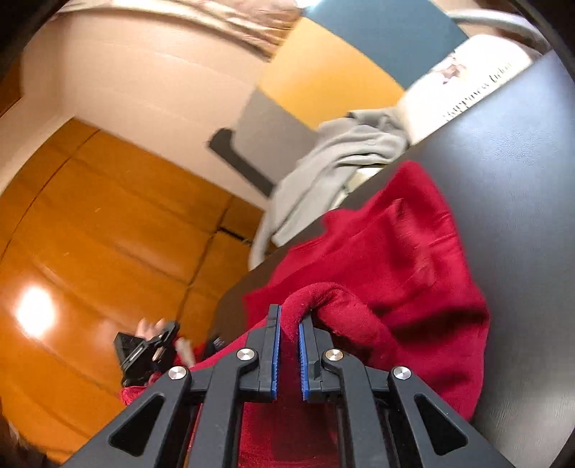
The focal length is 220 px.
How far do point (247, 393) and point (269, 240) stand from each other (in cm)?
89.4

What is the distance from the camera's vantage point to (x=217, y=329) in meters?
0.82

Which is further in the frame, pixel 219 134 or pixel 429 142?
pixel 219 134

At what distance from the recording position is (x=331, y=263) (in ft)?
0.86

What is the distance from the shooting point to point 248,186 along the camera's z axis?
152.3 cm

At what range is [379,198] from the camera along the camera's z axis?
0.25 metres

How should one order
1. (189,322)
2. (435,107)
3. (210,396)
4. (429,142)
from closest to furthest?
(210,396)
(429,142)
(435,107)
(189,322)

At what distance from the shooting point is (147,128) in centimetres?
111.1

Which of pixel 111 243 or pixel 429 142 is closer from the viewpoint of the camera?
pixel 429 142

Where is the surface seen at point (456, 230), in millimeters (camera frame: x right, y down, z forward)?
(160, -19, 163)

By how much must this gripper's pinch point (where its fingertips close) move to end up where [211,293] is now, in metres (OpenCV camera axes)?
(-0.441, 0.215, 1.095)

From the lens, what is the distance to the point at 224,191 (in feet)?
5.14

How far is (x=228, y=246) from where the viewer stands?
1405mm

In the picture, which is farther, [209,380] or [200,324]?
[200,324]

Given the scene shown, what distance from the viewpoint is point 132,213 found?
1.08 metres

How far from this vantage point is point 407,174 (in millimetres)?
214

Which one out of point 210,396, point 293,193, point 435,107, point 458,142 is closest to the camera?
point 210,396

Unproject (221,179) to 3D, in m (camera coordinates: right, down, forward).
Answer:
(-0.476, -0.512, 1.500)

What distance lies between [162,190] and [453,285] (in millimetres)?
1529

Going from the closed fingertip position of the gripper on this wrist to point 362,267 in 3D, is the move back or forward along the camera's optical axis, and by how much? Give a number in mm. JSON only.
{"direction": "forward", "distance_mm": 96}

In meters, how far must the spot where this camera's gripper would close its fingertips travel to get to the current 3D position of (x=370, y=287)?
0.11

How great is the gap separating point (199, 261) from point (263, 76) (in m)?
1.05

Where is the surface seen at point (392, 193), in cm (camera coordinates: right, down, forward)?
(12.4, -6.7, 23.5)

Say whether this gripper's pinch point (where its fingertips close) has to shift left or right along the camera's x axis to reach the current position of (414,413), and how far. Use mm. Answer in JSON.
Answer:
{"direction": "right", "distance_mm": 39}

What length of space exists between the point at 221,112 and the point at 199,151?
1.154ft

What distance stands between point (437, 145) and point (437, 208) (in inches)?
4.58

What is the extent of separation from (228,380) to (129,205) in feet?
4.65
